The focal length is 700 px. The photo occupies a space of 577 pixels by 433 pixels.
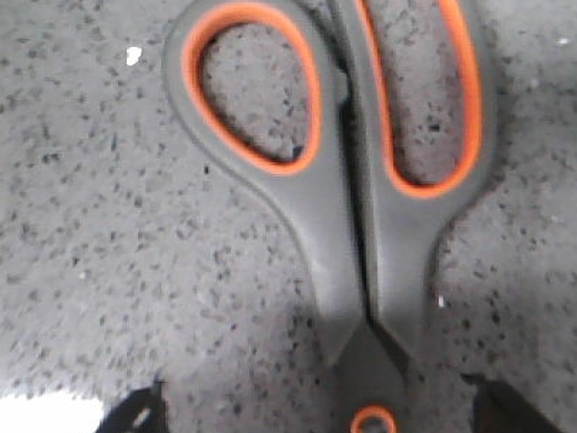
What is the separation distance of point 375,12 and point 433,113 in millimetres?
30

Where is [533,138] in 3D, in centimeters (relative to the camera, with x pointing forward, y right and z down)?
(17.9, 6.3, -2.0)

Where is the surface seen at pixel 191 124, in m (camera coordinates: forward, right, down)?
(0.169, -0.023, -0.022)

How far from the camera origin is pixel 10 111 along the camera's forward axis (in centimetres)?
18.1

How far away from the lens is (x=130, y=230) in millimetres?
177

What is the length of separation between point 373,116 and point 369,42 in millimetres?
19

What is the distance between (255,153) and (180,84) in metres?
0.024

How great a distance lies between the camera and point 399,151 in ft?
0.585

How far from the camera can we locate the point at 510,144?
17.9 cm

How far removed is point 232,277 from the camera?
0.575 ft

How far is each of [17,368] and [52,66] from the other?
76 millimetres

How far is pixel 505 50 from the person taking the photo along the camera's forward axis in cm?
18.1

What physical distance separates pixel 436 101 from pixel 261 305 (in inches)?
2.70

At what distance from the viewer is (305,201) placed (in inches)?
6.55

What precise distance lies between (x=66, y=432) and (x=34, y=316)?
2.9 centimetres

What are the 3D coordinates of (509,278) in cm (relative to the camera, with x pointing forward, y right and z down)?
(17.5, 5.6, 1.6)

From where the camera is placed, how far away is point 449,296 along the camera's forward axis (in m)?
0.174

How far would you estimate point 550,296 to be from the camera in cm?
17.4
